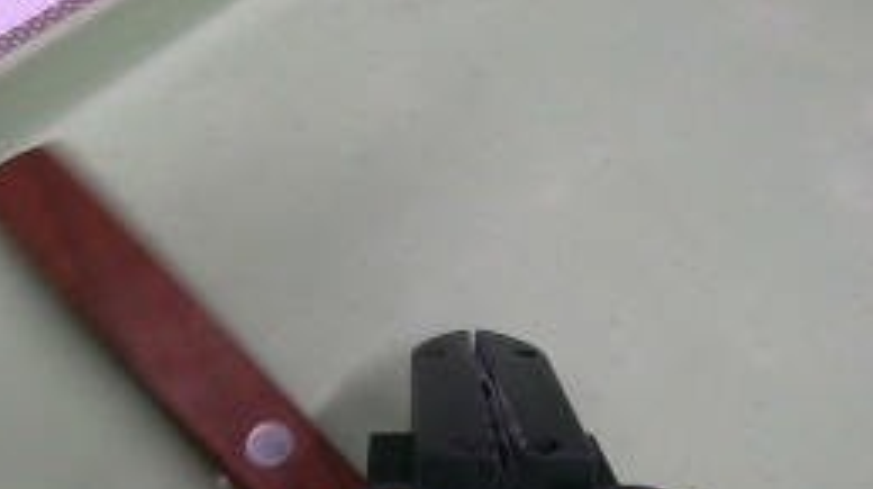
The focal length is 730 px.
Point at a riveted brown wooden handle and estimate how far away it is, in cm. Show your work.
Location: (116, 288)
Opposite edges: (138, 376), (205, 314)
Size in pixels = √((205 - 138)² + (376 - 314)²) = 91 px
Real size ≈ 1.4 cm
Distance = focal length · real size / size in pixels = 730 · 1.4 / 91 = 11.2 cm
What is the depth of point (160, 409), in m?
0.111
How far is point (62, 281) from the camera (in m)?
0.114
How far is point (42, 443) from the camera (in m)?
0.107
